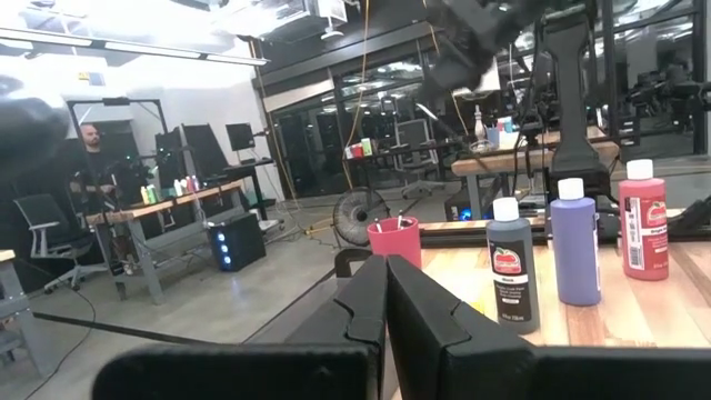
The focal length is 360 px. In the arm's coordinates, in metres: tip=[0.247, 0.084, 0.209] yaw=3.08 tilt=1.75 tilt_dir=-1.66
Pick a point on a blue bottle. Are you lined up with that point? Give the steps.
Blue bottle: at (573, 217)
Going straight down, the gripper lands: below the picture
Gap right in the picture ≈ 0.238 m
Gap up in the picture ≈ 0.326 m
Picture right, in the arm's axes = (cos(yaw), sin(yaw)) = (cos(3.08), sin(3.08)) = (-0.998, 0.062)
Picture up, in the arm's axes = (-sin(yaw), cos(yaw)) = (-0.062, -0.998)
Move = gap right × picture right + gap up × picture up = 0.238 × (-0.998, 0.062) + 0.326 × (-0.062, -0.998) = (-0.258, -0.311) m
Goal = tip + move = (0.247, 0.084) + (-0.258, -0.311) = (-0.011, -0.227) m
Length of the move = √((-0.258)² + (-0.311)²) = 0.404 m
Lined up (within 0.02 m)? 0.404 ≥ 0.02, so no
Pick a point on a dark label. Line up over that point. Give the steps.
Dark label: at (507, 255)
Going straight down, the gripper lands: below the picture
Gap right in the picture ≈ 0.140 m
Gap up in the picture ≈ 0.294 m
Picture right, in the arm's axes = (cos(yaw), sin(yaw)) = (cos(3.08), sin(3.08)) = (-0.998, 0.062)
Picture up, in the arm's axes = (-sin(yaw), cos(yaw)) = (-0.062, -0.998)
Move = gap right × picture right + gap up × picture up = 0.140 × (-0.998, 0.062) + 0.294 × (-0.062, -0.998) = (-0.158, -0.285) m
Goal = tip + move = (0.247, 0.084) + (-0.158, -0.285) = (0.089, -0.201) m
Length of the move = √((-0.158)² + (-0.285)²) = 0.326 m
Lined up before moving (within 0.02 m)? 0.326 ≥ 0.02, so no
